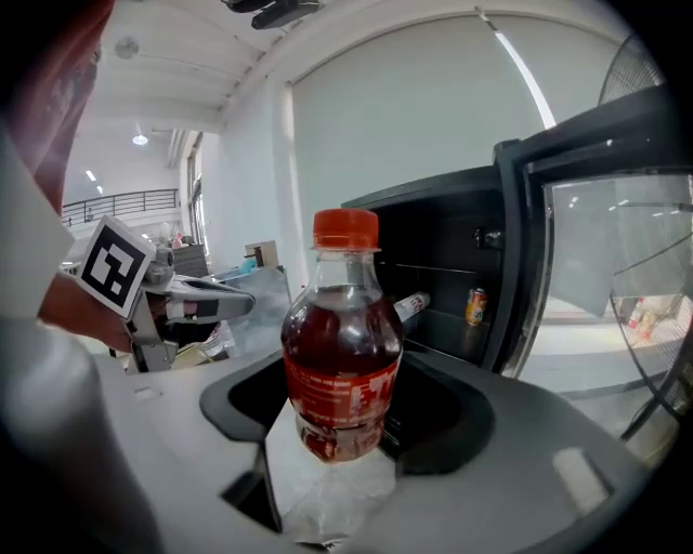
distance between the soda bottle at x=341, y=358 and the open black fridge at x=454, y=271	22.9 in
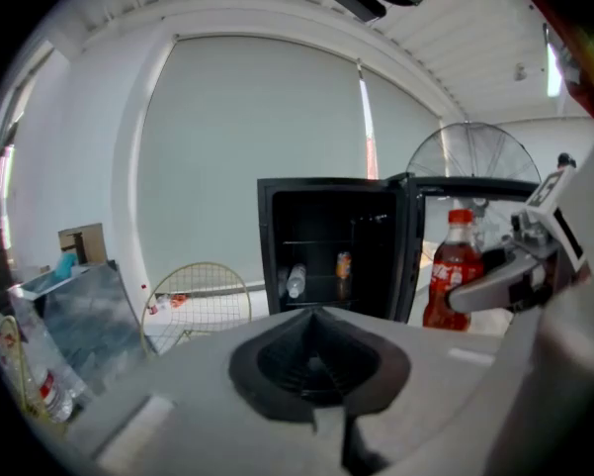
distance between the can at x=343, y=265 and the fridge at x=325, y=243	4.9 in
